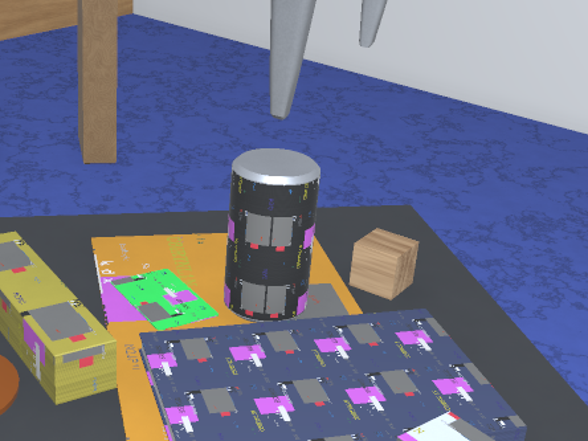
Along the camera's viewing axis, the can at pixel 270,233 is seven hundred thirty-two millimetres out.
Along the camera's viewing axis, the surface at 102,314 is seven hundred sixty-four millimetres out.
Along the camera's viewing axis, the box at pixel 40,318 is six hundred seventy-six millimetres out.
Along the camera's viewing axis, the block at pixel 383,264 is eight hundred nineteen millimetres out.
Along the camera's viewing axis, the surface at 43,376 is six hundred sixty-three millimetres out.
